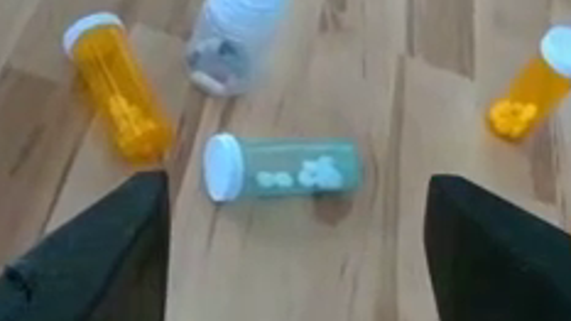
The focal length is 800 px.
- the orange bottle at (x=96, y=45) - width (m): 0.025
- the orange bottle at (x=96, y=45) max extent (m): 0.069
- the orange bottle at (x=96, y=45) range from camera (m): 0.339
